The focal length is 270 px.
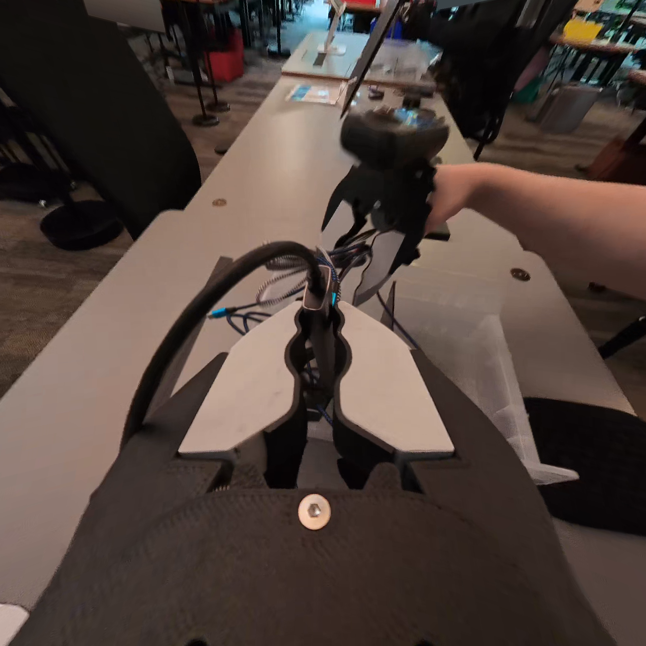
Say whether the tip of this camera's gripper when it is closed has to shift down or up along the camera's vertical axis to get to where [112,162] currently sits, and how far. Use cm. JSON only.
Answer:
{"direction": "up", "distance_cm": 33.2}

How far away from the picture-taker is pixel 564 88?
9.220ft

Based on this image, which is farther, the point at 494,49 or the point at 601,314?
the point at 601,314

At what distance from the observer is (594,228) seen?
0.25m

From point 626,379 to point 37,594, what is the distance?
6.236 ft

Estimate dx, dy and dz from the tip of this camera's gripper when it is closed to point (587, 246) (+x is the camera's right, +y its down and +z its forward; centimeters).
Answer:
(25.4, -6.4, 11.6)

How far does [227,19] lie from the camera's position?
11.268 feet

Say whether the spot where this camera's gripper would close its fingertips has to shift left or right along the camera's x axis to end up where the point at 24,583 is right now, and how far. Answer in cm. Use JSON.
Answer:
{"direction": "left", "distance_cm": 24.1}

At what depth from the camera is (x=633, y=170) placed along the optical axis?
2152 mm

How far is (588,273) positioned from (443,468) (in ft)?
1.13

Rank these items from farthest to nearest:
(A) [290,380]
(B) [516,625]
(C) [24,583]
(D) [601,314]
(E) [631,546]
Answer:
(D) [601,314] → (E) [631,546] → (C) [24,583] → (A) [290,380] → (B) [516,625]

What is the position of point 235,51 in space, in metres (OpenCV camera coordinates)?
(-1.071, -3.298, 3.298)

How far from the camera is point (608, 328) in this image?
1.40 m

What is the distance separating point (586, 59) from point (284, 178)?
14.244 ft

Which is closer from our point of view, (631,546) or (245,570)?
(245,570)

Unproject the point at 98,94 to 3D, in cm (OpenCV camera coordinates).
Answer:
(-47.1, -48.0, 56.9)

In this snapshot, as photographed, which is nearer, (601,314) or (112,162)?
(112,162)

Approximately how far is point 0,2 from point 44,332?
1.14 metres

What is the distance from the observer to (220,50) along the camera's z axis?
325.1cm

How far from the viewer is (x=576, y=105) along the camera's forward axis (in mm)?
2886

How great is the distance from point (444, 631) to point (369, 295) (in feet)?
0.89

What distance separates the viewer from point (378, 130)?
168mm

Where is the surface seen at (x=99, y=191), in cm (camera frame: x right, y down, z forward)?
(-45.6, -26.9, 55.3)

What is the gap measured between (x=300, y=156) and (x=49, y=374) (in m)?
0.77

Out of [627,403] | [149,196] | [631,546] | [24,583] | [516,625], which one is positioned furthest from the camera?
[149,196]

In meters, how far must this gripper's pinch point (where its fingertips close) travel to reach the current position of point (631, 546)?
0.39

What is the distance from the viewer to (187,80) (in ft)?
10.86
